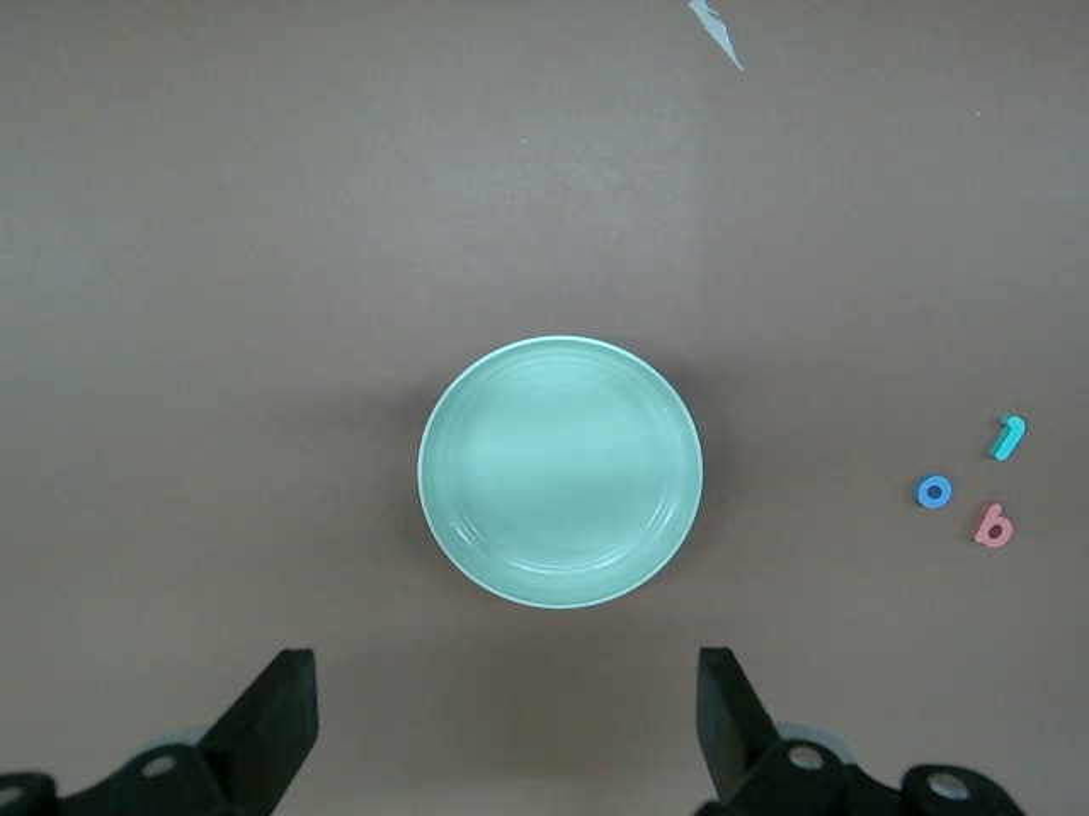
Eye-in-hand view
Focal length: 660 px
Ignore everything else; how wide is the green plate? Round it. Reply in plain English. The width across the green plate works out to 20 centimetres.
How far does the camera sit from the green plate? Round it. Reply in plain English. The distance from the camera to the green plate is 48 centimetres.
